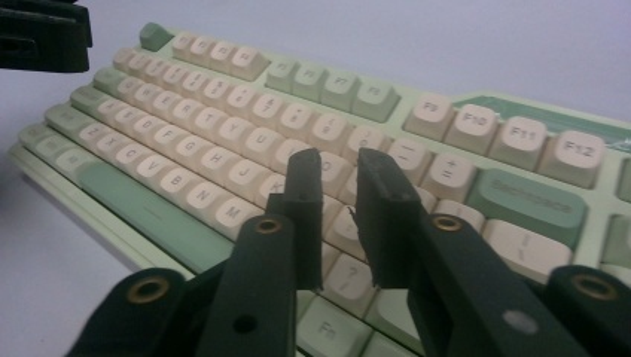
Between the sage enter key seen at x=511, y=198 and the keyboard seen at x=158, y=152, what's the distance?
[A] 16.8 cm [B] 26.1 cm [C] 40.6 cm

A

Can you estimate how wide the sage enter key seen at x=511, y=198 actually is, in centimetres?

1.7 cm

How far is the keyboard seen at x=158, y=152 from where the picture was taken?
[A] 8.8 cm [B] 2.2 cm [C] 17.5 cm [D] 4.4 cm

C

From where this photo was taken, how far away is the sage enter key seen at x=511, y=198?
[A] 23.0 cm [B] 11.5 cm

B

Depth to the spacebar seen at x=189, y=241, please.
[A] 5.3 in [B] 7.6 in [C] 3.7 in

A

